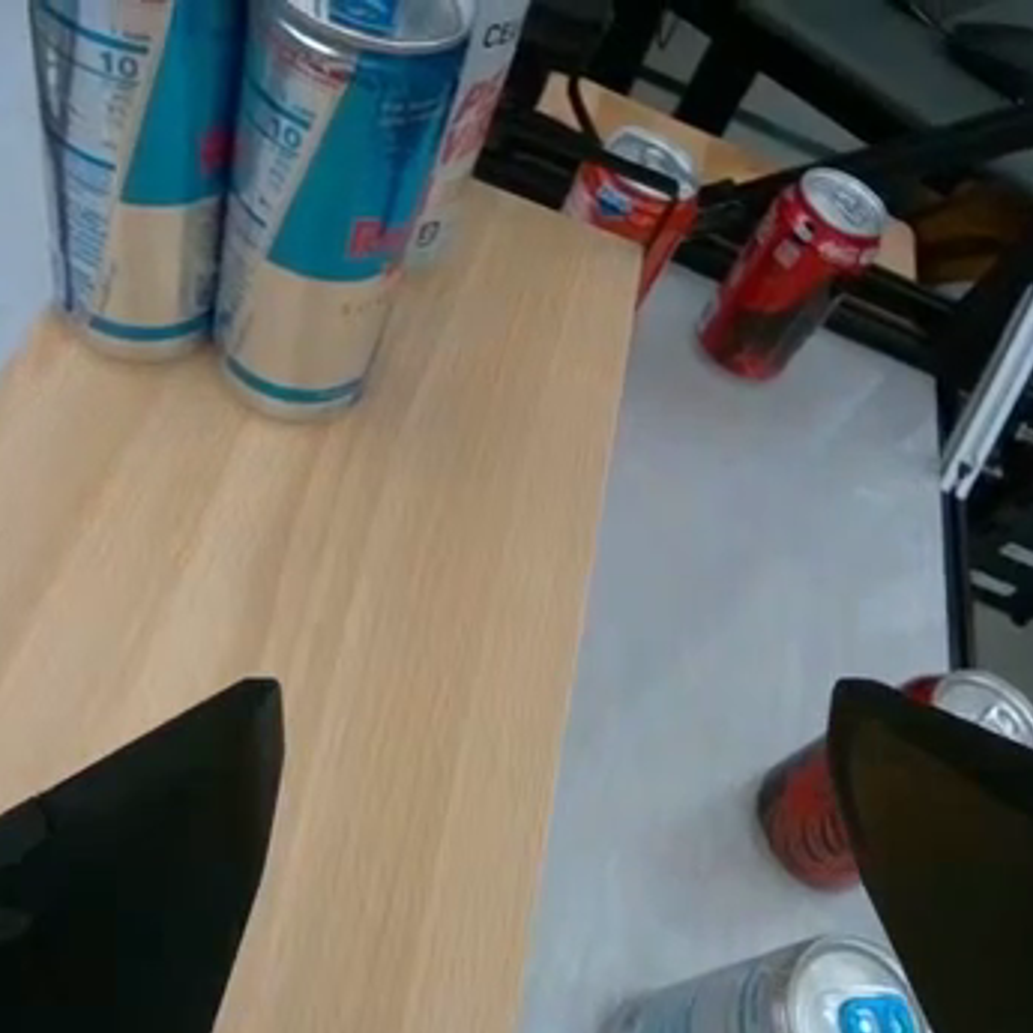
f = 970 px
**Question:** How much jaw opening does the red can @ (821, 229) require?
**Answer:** Approximately 2.3 in

